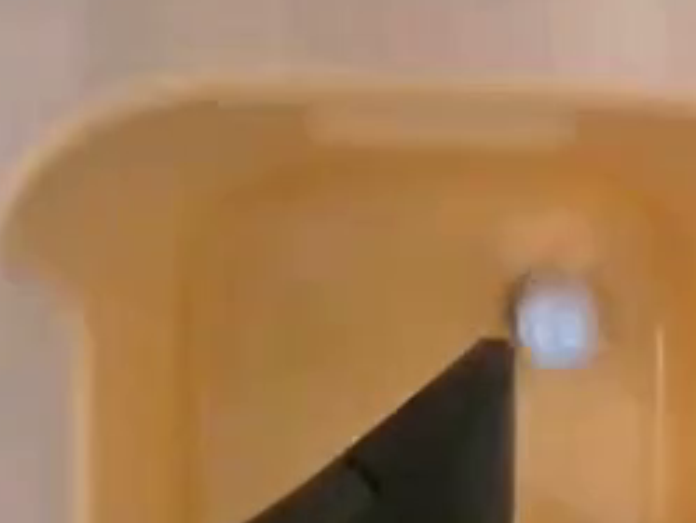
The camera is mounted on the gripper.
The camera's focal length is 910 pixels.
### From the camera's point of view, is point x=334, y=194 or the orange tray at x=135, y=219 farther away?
point x=334, y=194

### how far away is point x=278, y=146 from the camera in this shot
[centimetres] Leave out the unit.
19.3

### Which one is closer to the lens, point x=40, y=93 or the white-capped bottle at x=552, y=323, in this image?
white-capped bottle at x=552, y=323

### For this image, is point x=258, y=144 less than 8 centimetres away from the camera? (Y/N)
N

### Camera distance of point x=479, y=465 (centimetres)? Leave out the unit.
8.5

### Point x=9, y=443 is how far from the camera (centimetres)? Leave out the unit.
24.2

